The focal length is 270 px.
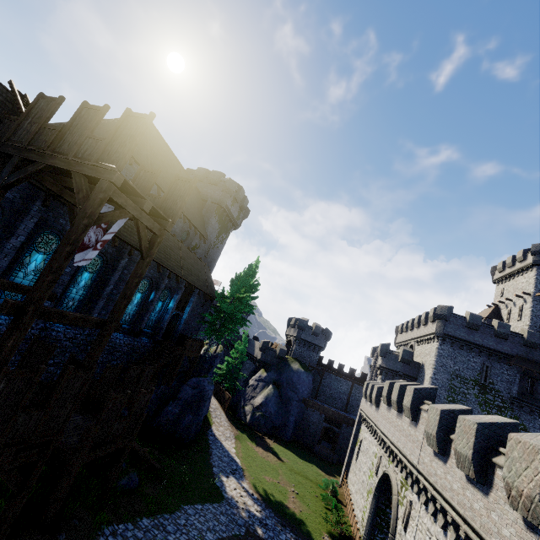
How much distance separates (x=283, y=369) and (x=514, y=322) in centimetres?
3531

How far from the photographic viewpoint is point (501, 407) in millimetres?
30156

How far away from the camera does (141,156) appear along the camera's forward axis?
2069 centimetres

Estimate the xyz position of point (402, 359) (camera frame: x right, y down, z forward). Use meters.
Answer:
(18.16, 12.17, 36.91)

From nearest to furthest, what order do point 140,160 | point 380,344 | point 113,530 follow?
point 113,530 → point 140,160 → point 380,344

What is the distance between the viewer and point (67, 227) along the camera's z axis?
14.2 metres

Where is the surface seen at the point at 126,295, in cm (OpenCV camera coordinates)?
(-521, 94, 984)

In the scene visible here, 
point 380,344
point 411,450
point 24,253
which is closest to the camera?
point 24,253

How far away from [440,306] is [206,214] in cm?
3168

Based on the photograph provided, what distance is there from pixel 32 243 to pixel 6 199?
7.46 ft

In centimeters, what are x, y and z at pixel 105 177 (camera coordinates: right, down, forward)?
(-480, -269, 786)

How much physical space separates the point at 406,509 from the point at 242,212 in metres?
34.3

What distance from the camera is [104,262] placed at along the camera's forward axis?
16906 mm

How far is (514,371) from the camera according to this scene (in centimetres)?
3103

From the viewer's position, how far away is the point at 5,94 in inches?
450

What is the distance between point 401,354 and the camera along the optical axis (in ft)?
122

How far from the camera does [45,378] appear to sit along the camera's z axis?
1460 cm

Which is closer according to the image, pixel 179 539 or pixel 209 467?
pixel 179 539

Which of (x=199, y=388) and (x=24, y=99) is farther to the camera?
(x=199, y=388)

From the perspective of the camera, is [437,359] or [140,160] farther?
[437,359]

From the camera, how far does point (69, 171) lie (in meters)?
8.35

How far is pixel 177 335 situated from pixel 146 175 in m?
18.8

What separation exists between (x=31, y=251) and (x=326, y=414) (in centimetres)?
3989
